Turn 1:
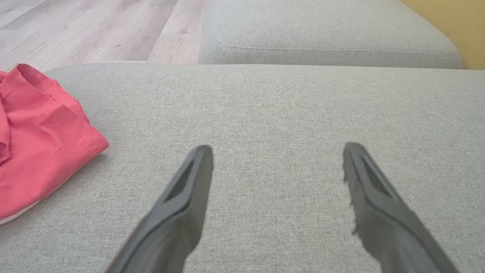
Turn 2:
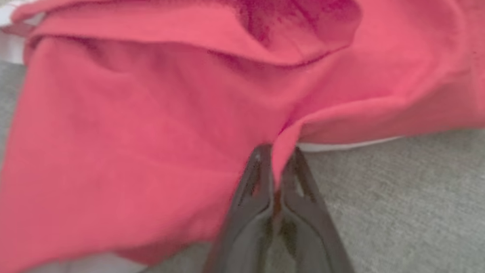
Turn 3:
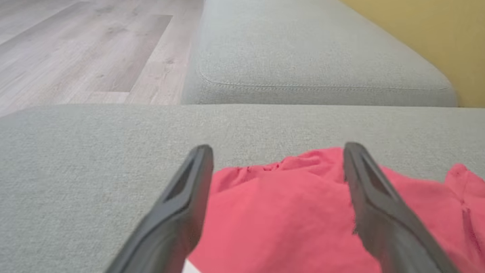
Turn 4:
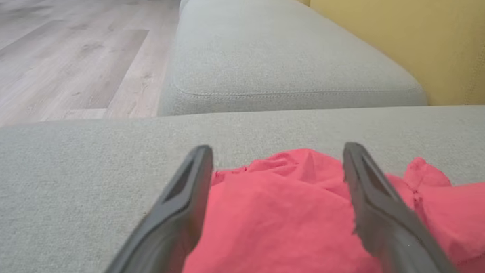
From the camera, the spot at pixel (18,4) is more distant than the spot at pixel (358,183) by 2949 mm.
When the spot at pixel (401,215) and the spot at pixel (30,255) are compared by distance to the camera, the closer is the spot at pixel (401,215).
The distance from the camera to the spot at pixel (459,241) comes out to 191 mm.
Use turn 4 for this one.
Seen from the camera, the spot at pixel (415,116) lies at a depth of 449 mm.
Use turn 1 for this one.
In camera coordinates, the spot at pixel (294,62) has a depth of 635 mm.
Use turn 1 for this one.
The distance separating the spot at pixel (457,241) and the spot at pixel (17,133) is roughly 367 mm.
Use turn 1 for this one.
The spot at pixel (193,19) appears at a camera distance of 1780 mm.
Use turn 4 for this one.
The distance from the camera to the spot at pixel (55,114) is 1248 mm.
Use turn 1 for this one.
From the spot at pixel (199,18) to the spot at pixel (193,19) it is 33 mm.
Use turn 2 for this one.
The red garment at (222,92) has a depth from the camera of 96 mm.
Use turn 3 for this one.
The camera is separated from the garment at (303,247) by 168 mm.
